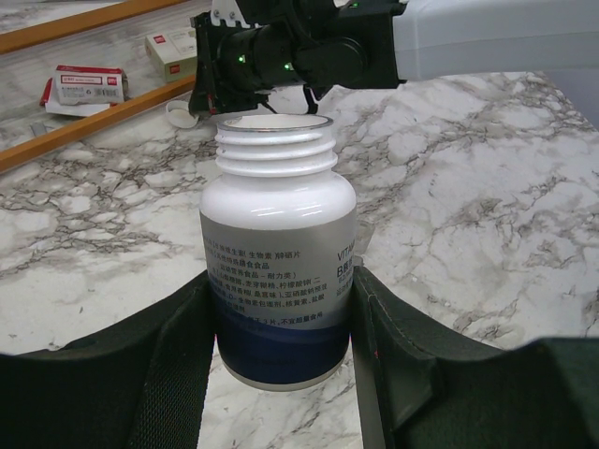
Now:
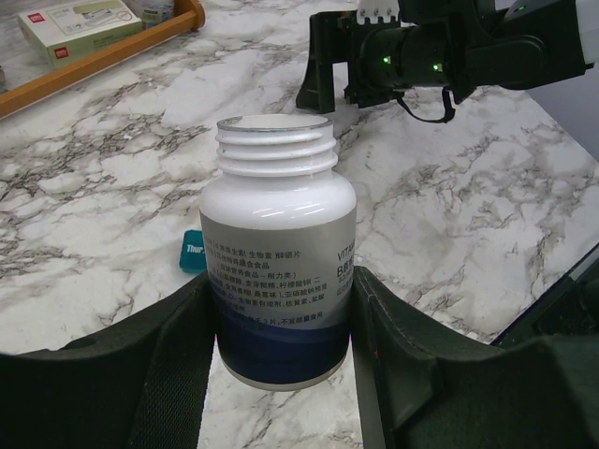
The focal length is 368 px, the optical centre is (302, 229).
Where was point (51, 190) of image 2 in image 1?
[154, 184]
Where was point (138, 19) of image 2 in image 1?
hidden
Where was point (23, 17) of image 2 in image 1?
[150, 38]
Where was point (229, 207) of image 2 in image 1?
moved
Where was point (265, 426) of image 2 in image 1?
[313, 417]
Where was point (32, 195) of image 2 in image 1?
[139, 187]
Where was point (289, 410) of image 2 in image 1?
[336, 407]
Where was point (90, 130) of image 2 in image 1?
[189, 136]
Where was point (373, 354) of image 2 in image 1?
on the gripper
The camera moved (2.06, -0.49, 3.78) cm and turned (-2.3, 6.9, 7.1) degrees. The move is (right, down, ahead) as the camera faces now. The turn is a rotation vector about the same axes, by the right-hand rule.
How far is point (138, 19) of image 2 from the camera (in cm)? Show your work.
Same point in image 1: hidden, so can't triangulate
Estimated depth ≈ 43.6 cm
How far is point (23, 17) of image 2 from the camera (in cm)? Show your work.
Same point in image 1: (150, 38)
Lens distortion: small
Corrected for the turn = (150, 38) rotated by (2.3, -6.9, -7.1) degrees = (65, 31)
Disparity in x = 65 - 23 = 42 px
Pixels from centre = 65 - 302 = -237 px
Depth = (focal length × move right - pixels from centre × move ahead) / disparity = (368 × 2.06 - (-237) × 3.78) / 42 = (758.08 - (-895.86)) / 42 = 1653.94 / 42 = 39.4 cm
